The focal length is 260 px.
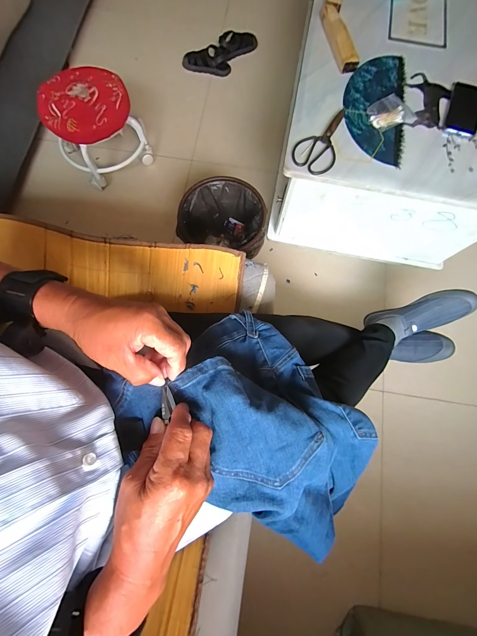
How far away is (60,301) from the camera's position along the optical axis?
269 millimetres

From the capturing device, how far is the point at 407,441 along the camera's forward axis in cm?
90.2

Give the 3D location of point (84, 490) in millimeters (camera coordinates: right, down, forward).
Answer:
(-135, 152, 231)

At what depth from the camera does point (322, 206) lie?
2.408 feet

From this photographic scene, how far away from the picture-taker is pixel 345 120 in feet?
2.11

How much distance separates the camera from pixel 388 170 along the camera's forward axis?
620 millimetres

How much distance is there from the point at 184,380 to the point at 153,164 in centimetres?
106.8

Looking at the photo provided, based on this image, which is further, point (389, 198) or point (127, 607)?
point (389, 198)

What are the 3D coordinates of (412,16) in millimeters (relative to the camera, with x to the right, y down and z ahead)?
(501, -869, 758)

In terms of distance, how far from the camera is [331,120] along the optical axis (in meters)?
0.64

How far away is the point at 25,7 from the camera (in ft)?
2.91

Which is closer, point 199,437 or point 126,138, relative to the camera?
point 199,437

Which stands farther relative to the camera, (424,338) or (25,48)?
(25,48)

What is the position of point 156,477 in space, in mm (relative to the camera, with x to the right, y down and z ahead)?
(-74, 145, 238)

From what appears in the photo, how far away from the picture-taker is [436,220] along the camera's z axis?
0.71 meters

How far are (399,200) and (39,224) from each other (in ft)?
2.63

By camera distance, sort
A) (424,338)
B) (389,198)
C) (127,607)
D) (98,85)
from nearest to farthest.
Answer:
(127,607) < (389,198) < (424,338) < (98,85)

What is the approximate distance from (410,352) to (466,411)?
37.8 centimetres

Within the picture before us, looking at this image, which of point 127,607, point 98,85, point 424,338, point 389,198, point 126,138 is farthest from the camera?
point 126,138

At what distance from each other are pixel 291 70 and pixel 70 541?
1.65 metres

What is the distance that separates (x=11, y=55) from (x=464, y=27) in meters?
1.43

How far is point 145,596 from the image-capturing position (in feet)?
0.77

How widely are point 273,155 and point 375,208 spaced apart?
21.24 inches
